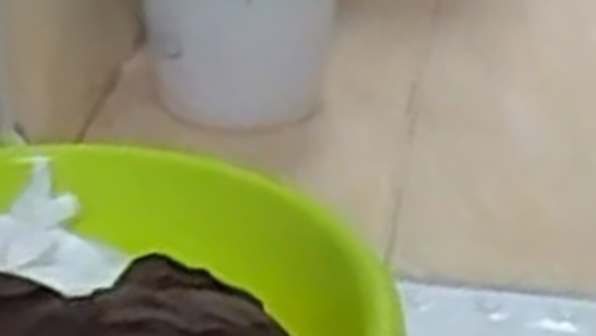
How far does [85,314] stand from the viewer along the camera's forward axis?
0.625 meters

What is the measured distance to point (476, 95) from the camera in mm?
1578

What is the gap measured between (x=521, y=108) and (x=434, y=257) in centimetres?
28.7

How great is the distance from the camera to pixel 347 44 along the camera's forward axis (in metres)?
1.649

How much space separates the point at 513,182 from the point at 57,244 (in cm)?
82.1

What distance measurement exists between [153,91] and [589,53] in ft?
1.776

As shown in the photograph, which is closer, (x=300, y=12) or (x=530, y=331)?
(x=530, y=331)

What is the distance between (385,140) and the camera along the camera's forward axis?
1.421 metres

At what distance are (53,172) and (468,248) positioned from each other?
0.695 m

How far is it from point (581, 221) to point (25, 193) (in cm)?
84.1

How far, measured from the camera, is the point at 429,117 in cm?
152.5

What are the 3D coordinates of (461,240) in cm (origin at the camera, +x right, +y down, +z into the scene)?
(15.2, 6.8, 139.3)

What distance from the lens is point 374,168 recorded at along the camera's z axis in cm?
140.1

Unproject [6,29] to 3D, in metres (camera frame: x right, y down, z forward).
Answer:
(-0.271, -0.129, 1.338)

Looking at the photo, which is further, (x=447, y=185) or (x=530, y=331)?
(x=447, y=185)

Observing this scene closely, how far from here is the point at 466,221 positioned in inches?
55.50

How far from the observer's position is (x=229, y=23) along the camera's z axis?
139.2 centimetres

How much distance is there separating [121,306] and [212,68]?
0.841 m

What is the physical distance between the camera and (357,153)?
1392 millimetres

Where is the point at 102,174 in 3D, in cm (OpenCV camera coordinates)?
(-10.2, 0.4, 75.5)
